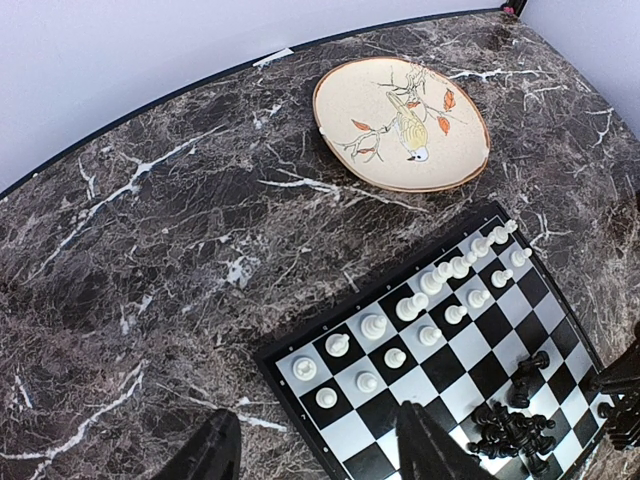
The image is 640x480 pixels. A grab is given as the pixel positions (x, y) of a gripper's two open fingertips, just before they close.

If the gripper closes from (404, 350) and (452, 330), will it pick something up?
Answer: Yes

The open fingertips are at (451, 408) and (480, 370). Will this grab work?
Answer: No

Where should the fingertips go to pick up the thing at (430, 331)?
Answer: [[413, 348], [441, 324]]

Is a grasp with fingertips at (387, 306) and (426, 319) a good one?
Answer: Yes

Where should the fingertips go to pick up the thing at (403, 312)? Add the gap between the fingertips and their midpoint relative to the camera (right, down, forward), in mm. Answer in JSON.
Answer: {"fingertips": [[389, 311], [425, 312]], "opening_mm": 31, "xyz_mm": [77, 56, 265]}

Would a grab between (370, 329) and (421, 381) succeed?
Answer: No

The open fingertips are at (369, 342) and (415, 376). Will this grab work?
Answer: No

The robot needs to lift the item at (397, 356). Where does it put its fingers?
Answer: [[371, 363], [414, 352]]

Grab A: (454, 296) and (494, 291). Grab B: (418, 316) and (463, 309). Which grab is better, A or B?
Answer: A

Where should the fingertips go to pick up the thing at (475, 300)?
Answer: [[461, 296], [490, 303]]

